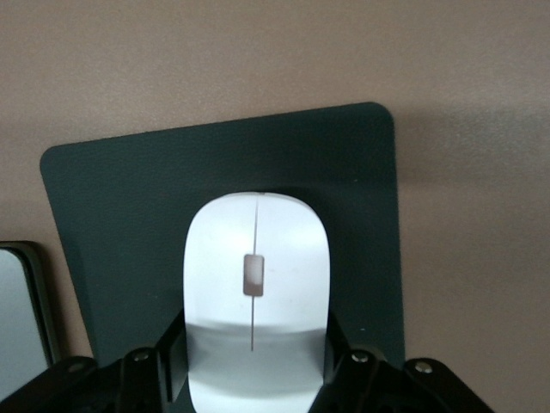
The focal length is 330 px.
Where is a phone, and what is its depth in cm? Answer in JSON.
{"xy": [29, 346], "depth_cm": 16.3}
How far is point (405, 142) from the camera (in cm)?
14.3
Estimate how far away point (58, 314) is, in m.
0.171
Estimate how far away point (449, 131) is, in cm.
14.1
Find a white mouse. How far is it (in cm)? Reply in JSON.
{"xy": [256, 262], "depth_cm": 13.0}
